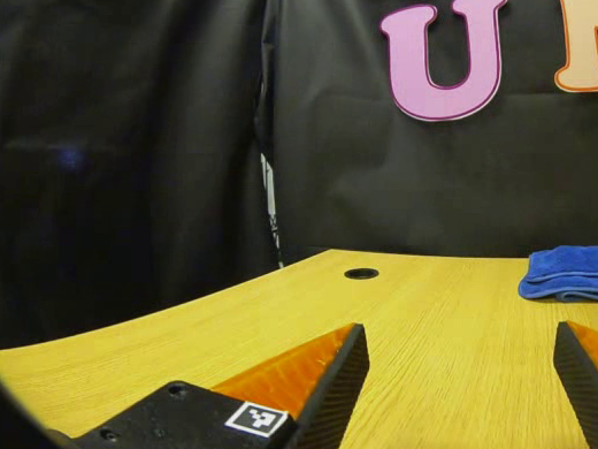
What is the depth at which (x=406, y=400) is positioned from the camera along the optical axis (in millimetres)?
244

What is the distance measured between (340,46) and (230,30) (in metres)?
0.323

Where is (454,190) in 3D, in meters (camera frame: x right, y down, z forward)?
(0.346, -0.084, 0.766)

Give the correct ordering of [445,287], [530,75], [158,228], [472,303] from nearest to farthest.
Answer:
[472,303] < [445,287] < [530,75] < [158,228]

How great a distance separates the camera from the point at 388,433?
214 millimetres

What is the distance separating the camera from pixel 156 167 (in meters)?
0.830

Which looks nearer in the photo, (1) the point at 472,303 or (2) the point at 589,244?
(1) the point at 472,303

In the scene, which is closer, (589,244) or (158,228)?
(589,244)

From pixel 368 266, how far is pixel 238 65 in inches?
27.53

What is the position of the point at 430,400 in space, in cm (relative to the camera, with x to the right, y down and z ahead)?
(7.9, 15.0, 23.5)

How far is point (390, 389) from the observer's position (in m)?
0.261

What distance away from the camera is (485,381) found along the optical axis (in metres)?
0.238

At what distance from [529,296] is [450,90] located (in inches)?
22.65

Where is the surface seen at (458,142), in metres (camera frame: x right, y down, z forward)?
(0.346, -0.207, 0.737)

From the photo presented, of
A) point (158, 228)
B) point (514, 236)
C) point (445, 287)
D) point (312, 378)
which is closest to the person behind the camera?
point (312, 378)

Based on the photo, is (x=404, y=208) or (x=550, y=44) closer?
(x=550, y=44)

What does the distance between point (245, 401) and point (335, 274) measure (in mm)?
509

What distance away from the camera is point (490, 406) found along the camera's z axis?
20.7cm

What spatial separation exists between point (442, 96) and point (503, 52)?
0.183m

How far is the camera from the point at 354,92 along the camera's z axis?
0.882 m

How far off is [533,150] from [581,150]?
0.346 ft

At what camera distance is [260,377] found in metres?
0.119

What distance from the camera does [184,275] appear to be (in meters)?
0.893
